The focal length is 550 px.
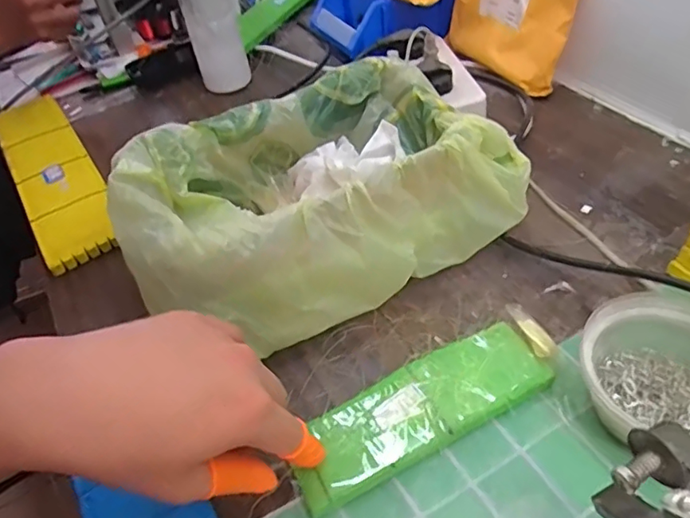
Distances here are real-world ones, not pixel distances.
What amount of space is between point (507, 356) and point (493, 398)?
3.4 centimetres

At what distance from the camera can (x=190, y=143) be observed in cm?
43.2

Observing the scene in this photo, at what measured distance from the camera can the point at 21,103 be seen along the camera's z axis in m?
0.721

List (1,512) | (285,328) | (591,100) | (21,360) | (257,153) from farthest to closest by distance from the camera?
1. (1,512)
2. (591,100)
3. (257,153)
4. (285,328)
5. (21,360)

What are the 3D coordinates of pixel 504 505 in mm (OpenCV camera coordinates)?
(95, 146, 327)

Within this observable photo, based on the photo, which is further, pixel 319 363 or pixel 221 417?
pixel 319 363

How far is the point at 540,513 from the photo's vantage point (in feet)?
1.053

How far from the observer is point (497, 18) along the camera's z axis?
632 millimetres

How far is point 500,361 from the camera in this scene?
377 millimetres

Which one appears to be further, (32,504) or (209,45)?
(32,504)

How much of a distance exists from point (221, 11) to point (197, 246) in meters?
0.411

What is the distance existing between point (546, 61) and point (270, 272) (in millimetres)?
405

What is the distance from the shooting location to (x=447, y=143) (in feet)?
1.315

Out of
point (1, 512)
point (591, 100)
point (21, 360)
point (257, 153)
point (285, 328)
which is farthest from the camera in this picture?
point (1, 512)

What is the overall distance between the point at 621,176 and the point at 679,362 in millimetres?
218

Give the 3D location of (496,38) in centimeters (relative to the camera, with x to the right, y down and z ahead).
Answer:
(17.4, -25.3, 63.5)

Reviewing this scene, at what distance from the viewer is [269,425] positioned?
27.3cm

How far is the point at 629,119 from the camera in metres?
0.577

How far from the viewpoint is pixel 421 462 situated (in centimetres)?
34.3

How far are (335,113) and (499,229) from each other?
0.175 meters

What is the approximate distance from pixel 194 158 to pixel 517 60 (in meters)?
0.389

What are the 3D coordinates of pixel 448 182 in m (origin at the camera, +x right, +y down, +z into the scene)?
(0.077, -0.058, 0.414)

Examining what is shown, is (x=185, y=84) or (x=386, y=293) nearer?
(x=386, y=293)
